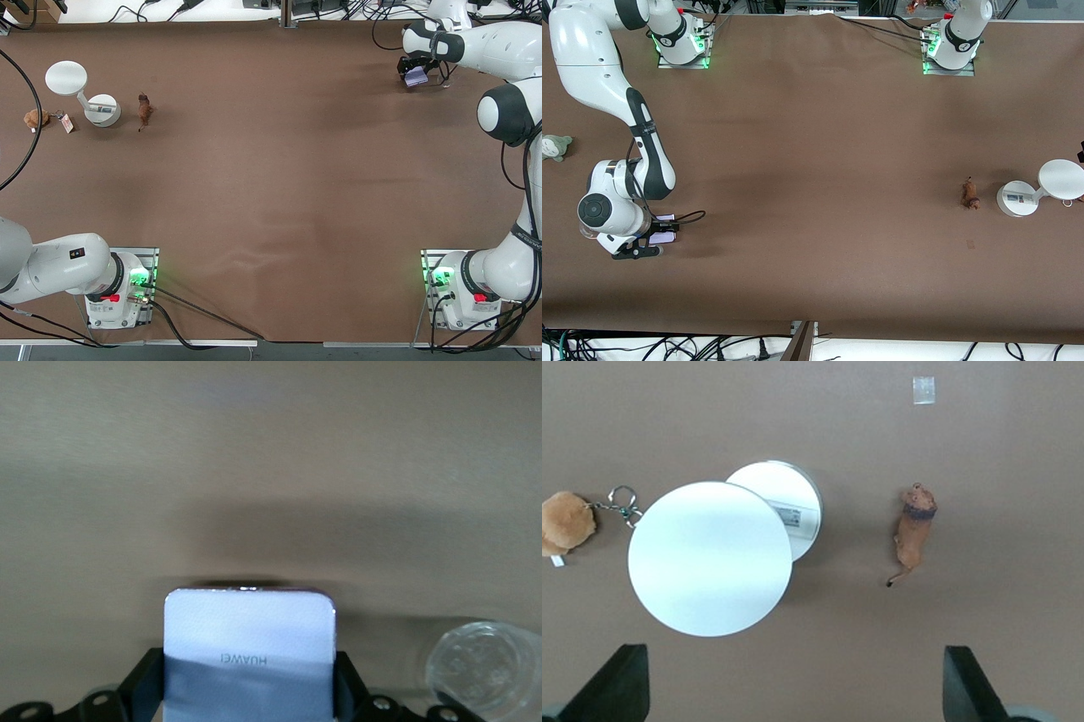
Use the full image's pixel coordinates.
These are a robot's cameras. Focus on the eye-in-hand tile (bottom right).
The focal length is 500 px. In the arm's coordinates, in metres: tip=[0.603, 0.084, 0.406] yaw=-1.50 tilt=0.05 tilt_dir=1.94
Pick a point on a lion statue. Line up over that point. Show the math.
Lion statue: pixel (913, 530)
Where the gripper would land: (837, 485)
Error right in the image ≈ 0.082 m
Error up in the image ≈ -0.042 m
Image right, in the arm's axes = (cos(yaw), sin(yaw)) = (cos(-1.50), sin(-1.50)) = (0.071, -0.997)
Image up, in the arm's axes = (-sin(yaw), cos(yaw)) = (0.997, 0.071)
Move = error right * image right + error up * image up = 0.082 * (0.071, -0.997) + (-0.042) * (0.997, 0.071) = (-0.036, -0.085) m
New position = tip + move = (0.603, 0.084) + (-0.036, -0.085) = (0.567, -0.001) m
Distance to move = sqrt((-0.036)^2 + (-0.085)^2) = 0.092 m
Lined up before the move (within 0.02 m)? 0.092 >= 0.02, so no
